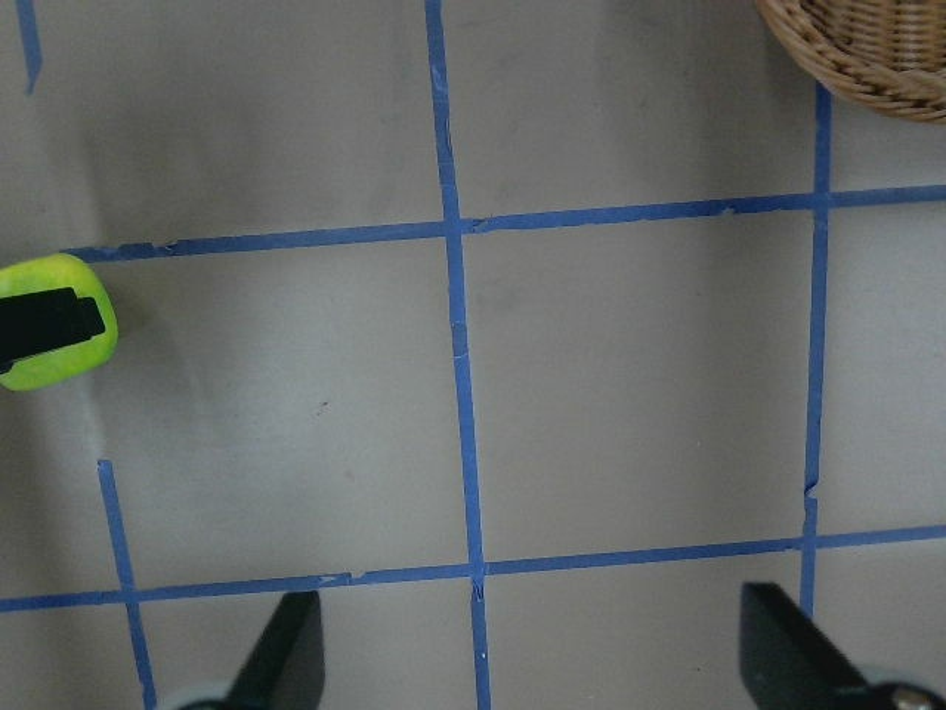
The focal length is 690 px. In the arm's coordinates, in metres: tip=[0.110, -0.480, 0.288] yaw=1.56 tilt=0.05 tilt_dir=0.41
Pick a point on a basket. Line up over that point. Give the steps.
Basket: at (875, 52)
Going straight down, the gripper lands at: (485, 370)
Error right in the image ≈ 0.242 m
Error up in the image ≈ 0.192 m
Image right, in the arm's axes = (cos(yaw), sin(yaw)) = (cos(1.56), sin(1.56)) = (0.011, 1.000)
Image up, in the arm's axes = (-sin(yaw), cos(yaw)) = (-1.000, 0.011)
Move = error right * image right + error up * image up = 0.242 * (0.011, 1.000) + 0.192 * (-1.000, 0.011) = (-0.189, 0.244) m
Goal = tip + move = (0.110, -0.480) + (-0.189, 0.244) = (-0.079, -0.236) m
Length of the move = sqrt((-0.189)^2 + 0.244^2) = 0.309 m
Already lined up (within 0.02 m)? 0.309 >= 0.02, so no
